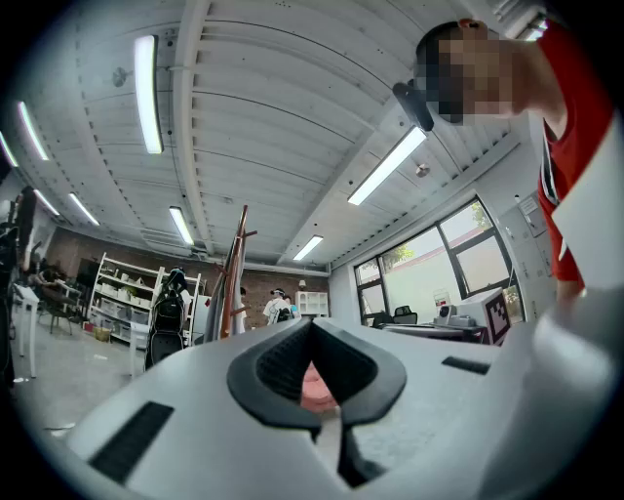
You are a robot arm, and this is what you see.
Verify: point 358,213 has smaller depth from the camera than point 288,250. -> yes
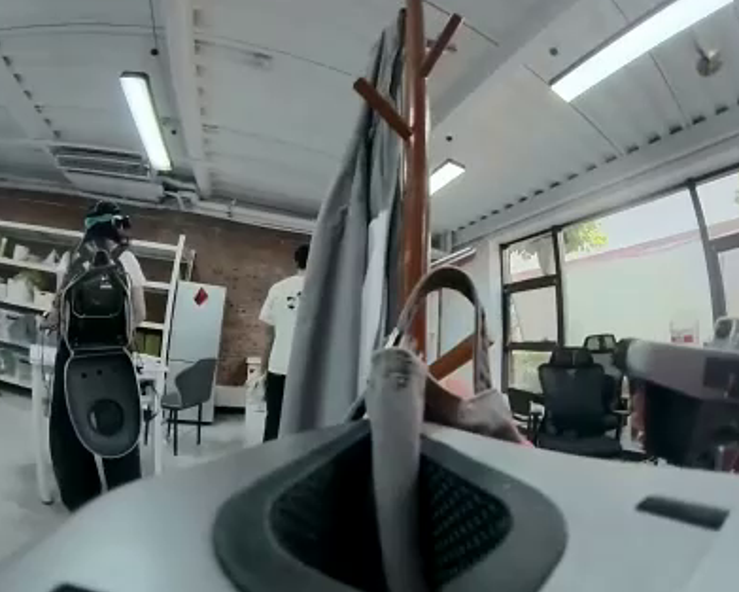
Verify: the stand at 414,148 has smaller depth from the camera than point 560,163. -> yes
